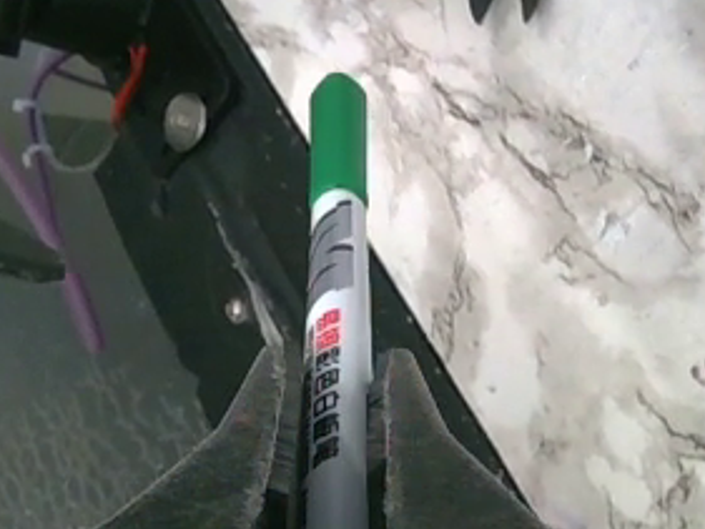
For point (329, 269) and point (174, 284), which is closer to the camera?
point (329, 269)

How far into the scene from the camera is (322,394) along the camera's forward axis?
0.14 meters

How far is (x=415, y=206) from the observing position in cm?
40.6

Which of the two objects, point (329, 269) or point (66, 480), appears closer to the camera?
point (329, 269)

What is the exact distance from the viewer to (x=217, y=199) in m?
0.48

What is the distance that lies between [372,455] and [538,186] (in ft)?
0.87

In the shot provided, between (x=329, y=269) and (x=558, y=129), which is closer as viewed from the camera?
(x=329, y=269)

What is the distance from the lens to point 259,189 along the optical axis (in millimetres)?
468

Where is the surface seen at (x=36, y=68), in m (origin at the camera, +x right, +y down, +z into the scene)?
(-0.189, -0.118, 0.594)

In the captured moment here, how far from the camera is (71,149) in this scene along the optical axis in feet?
1.86

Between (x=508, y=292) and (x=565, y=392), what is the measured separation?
44mm

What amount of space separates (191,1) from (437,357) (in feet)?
0.77

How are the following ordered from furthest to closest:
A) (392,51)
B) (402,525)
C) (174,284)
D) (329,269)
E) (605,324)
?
(174,284)
(392,51)
(605,324)
(329,269)
(402,525)

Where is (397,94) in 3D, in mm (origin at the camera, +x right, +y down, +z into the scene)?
(19, -72, 415)

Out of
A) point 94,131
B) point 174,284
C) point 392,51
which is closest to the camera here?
point 392,51

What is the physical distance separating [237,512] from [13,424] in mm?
544

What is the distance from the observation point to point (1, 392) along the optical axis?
1.977 feet

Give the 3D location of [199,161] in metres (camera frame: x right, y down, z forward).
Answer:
(-0.076, -0.052, 0.495)

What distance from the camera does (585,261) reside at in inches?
13.92

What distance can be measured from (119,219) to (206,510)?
46.1 centimetres

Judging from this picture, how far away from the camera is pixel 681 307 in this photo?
12.97 inches

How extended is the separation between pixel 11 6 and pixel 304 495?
15.31 inches

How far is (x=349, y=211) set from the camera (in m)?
0.18
